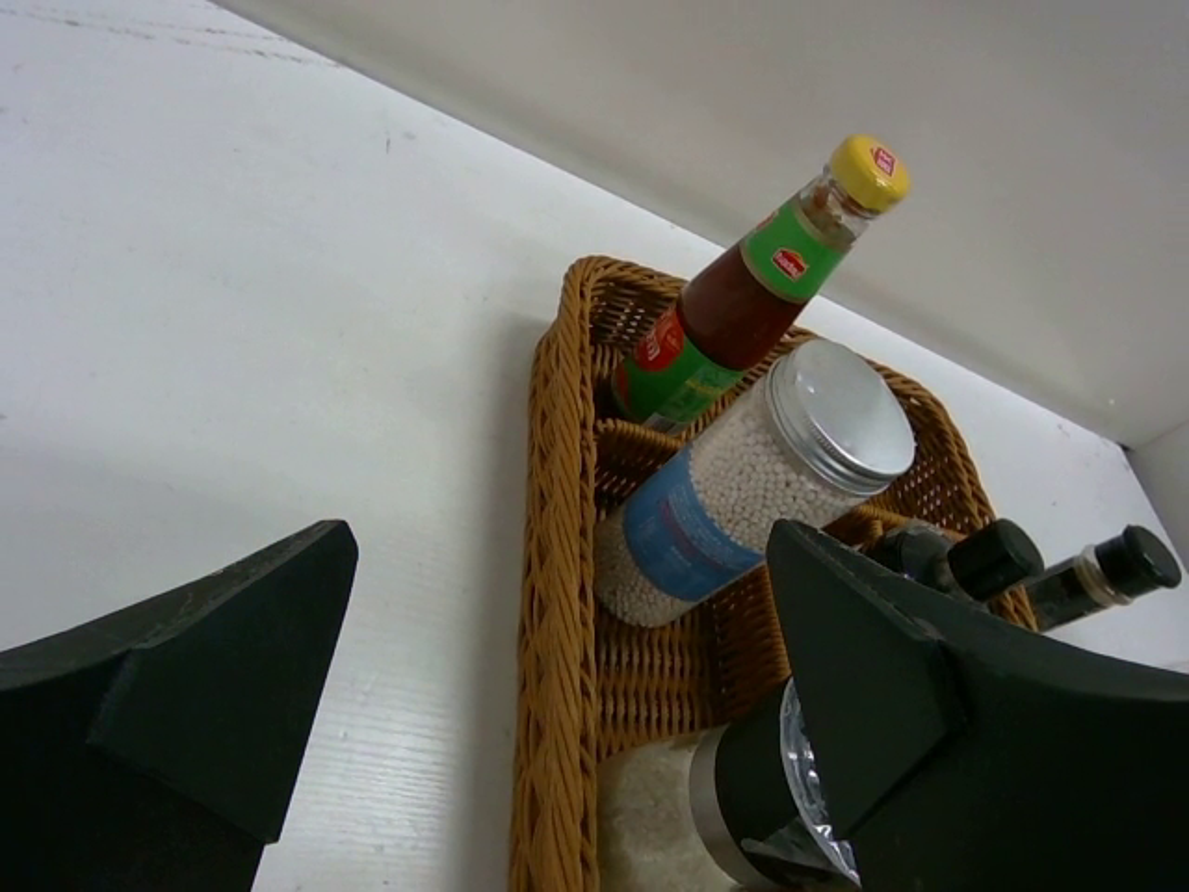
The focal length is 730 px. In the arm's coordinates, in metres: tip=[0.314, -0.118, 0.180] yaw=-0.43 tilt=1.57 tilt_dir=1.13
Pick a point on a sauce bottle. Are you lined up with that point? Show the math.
Sauce bottle: at (762, 277)
Going straight down, the gripper lands at: (351, 757)
Gap right in the image ≈ 0.108 m
Gap up in the image ≈ 0.178 m
Image right, in the arm's axes = (cos(yaw), sin(yaw)) = (cos(-0.43), sin(-0.43)) = (0.909, -0.417)
Image up, in the arm's axes = (-sin(yaw), cos(yaw)) = (0.417, 0.909)
Move = gap right × image right + gap up × image up = 0.108 × (0.909, -0.417) + 0.178 × (0.417, 0.909) = (0.172, 0.117) m
Goal = tip + move = (0.314, -0.118) + (0.172, 0.117) = (0.486, -0.001) m
Length of the move = √(0.172² + 0.117²) = 0.208 m
Lined up (within 0.02 m)? 0.208 ≥ 0.02, so no
